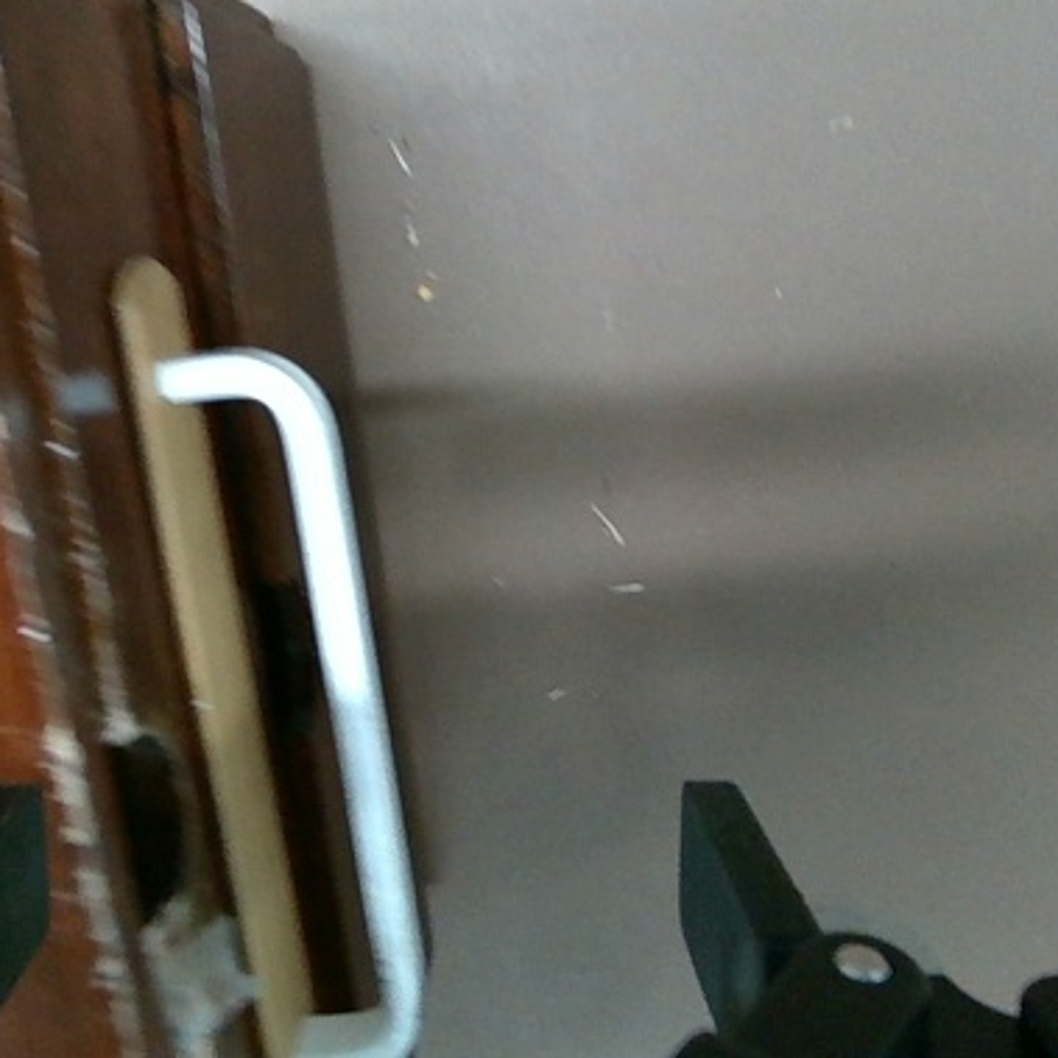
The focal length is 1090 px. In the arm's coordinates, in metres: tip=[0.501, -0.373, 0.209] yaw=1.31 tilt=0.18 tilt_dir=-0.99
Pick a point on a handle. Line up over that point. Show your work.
Handle: at (344, 640)
Where the gripper would land: (476, 445)
Error right in the image ≈ -0.015 m
Error up in the image ≈ 0.000 m
Image right, in the arm's axes = (cos(yaw), sin(yaw)) = (cos(1.31), sin(1.31)) = (0.258, 0.966)
Image up, in the arm's axes = (-sin(yaw), cos(yaw)) = (-0.966, 0.258)
Move = error right × image right + error up × image up = -0.015 × (0.258, 0.966) + 0.000 × (-0.966, 0.258) = (-0.004, -0.014) m
Target = tip + move = (0.501, -0.373) + (-0.004, -0.014) = (0.497, -0.387) m
Distance to move = √((-0.004)² + (-0.014)²) = 0.015 m
Already lined up (within 0.02 m)? 0.015 < 0.02, so yes
